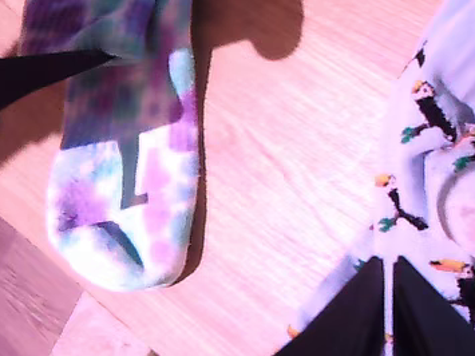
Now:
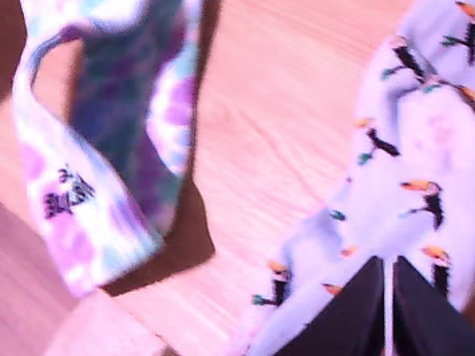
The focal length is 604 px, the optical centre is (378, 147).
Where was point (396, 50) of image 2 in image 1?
[420, 101]
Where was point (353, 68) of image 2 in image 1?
[373, 80]
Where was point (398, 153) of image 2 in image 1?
[425, 226]
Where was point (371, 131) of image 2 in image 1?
[393, 192]
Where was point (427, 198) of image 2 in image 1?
[461, 282]
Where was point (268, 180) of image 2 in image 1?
[283, 216]
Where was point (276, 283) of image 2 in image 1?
hidden
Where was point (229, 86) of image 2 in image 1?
[231, 99]
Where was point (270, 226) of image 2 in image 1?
[290, 270]
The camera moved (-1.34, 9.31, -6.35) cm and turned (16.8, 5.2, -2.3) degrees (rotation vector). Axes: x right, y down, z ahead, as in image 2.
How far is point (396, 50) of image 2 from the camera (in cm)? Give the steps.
In image 1: (420, 101)
Lens distortion: small
Without the rotation = (420, 101) rotated by (-16.8, -5.2, 2.3) degrees = (363, 281)
Parallax in y = 281 - 50 = 231 px
Pixels from centre = 281 - 147 = 134 px
Depth = (focal length * move down - pixels from centre * move ahead) / parallax = (604 * 9.31 - 134 * (-6.35)) / 231 = (5623.24 - (-850.9)) / 231 = 6474.14 / 231 = 28.0 cm
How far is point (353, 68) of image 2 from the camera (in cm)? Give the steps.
In image 1: (373, 80)
Lens distortion: small
Without the rotation = (373, 80) rotated by (-16.8, -5.2, 2.3) degrees = (316, 258)
Parallax in y = 258 - 68 = 190 px
Pixels from centre = 258 - 147 = 111 px
Depth = (focal length * move down - pixels from centre * move ahead) / parallax = (604 * 9.31 - 111 * (-6.35)) / 190 = (5623.24 - (-704.85)) / 190 = 6328.09 / 190 = 33.3 cm
